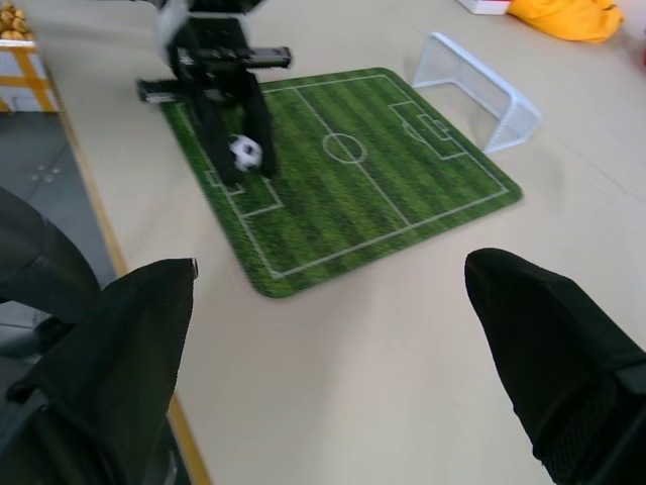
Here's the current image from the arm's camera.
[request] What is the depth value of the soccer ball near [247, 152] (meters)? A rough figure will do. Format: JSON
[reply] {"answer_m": 0.28}
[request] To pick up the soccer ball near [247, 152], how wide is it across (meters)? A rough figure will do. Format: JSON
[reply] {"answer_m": 0.02}
